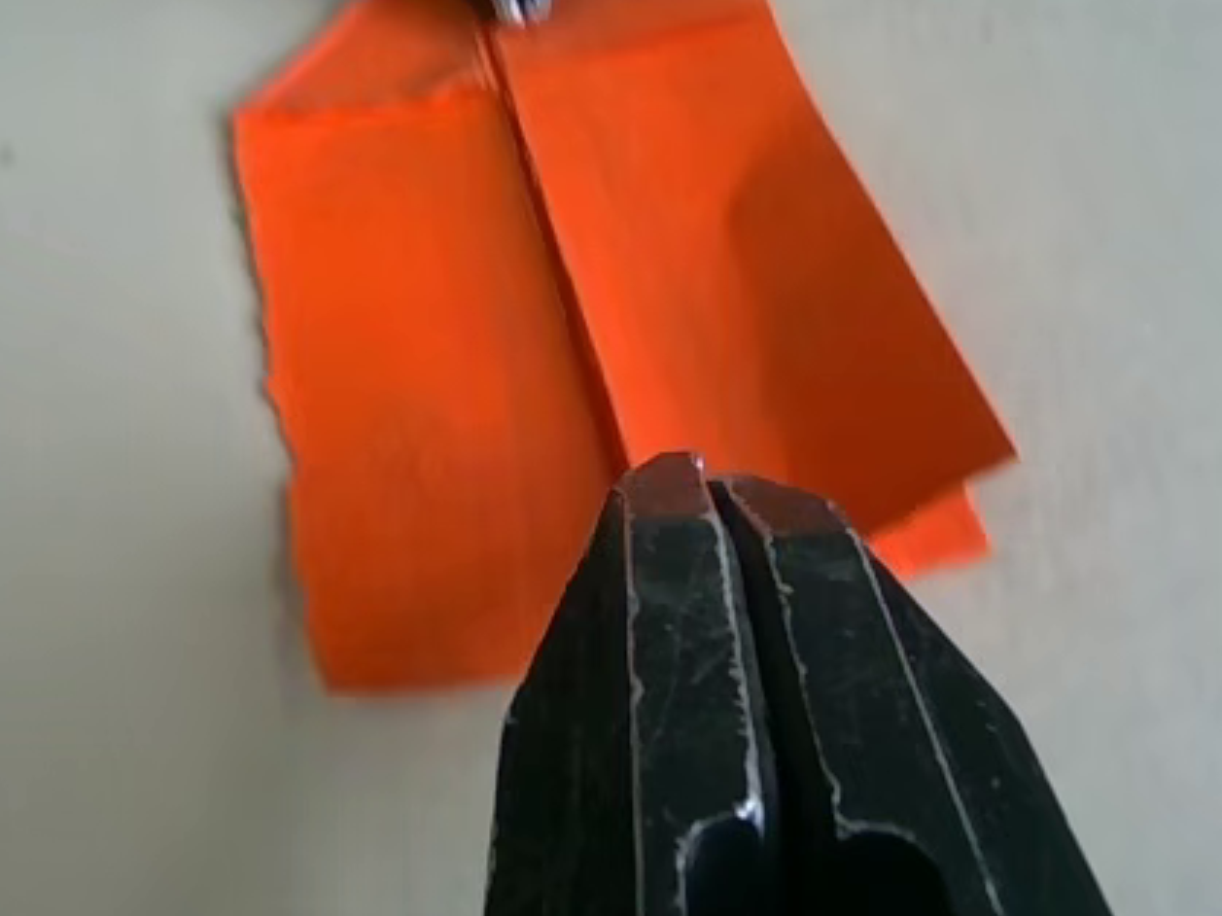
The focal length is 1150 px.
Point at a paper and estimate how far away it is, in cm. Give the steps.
Pixel: (561, 252)
Edges: (270, 381), (816, 117)
Apparent size = √((816 - 270)² + (381 - 117)²) = 606 px
Real size ≈ 7.3 cm
Depth = focal length · real size / apparent size = 1150 · 7.3 / 606 = 13.9 cm
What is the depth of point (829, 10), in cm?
15.0
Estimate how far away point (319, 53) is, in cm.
14.5
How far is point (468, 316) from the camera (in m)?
0.130
